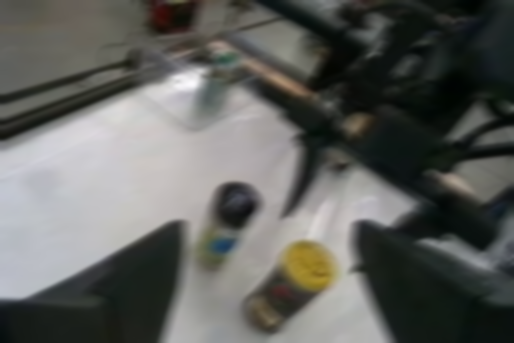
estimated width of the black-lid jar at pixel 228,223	4 cm
